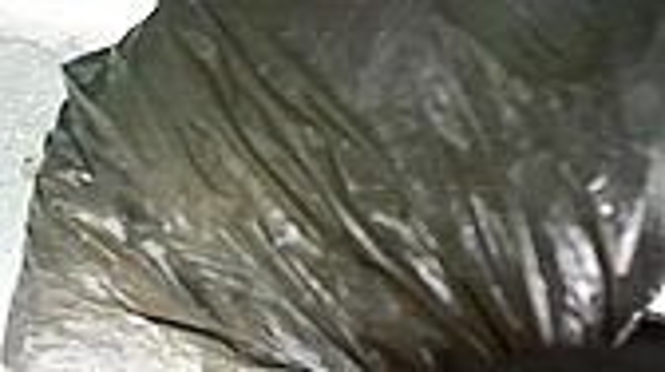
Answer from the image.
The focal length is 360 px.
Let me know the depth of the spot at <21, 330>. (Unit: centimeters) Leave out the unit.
16.1
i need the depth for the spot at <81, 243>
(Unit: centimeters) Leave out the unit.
16.5
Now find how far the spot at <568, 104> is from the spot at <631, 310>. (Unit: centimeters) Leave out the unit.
7.8
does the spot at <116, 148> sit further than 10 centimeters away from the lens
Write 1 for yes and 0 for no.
1
